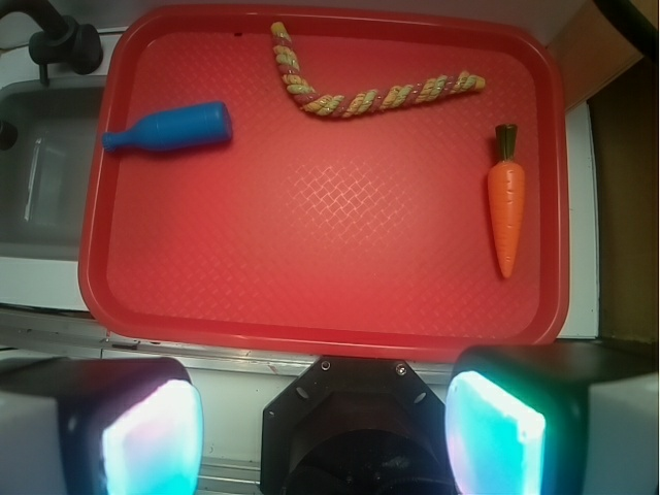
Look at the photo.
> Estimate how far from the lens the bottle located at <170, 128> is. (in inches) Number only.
11.1
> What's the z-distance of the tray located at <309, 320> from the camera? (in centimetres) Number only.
29.2
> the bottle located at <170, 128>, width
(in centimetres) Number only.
3.3
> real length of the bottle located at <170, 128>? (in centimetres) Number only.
11.5
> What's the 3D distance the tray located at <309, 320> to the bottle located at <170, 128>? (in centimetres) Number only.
20.0
